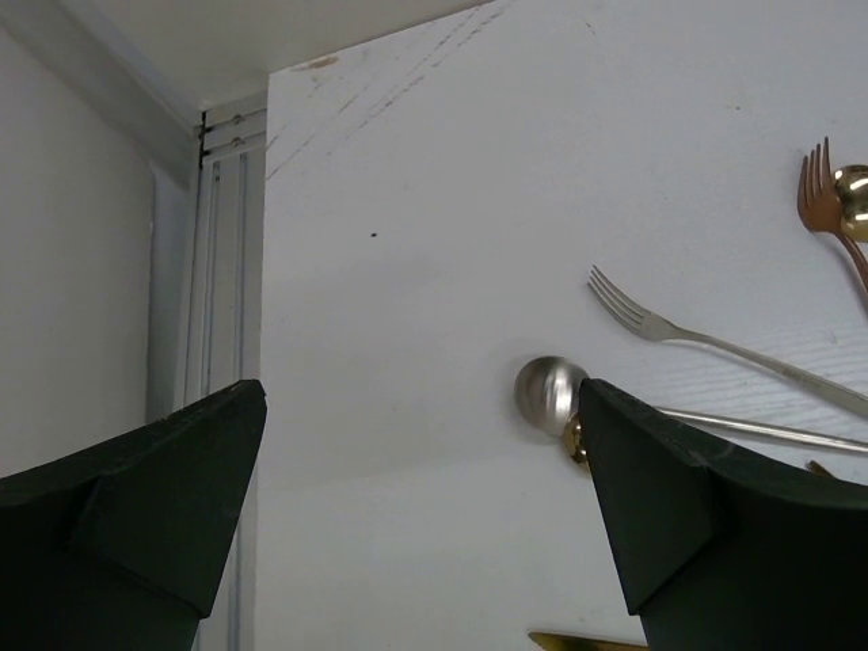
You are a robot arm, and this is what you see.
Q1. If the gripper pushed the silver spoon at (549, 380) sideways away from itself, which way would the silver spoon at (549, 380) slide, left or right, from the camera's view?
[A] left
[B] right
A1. B

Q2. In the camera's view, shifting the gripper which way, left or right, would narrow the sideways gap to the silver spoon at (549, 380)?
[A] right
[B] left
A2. A

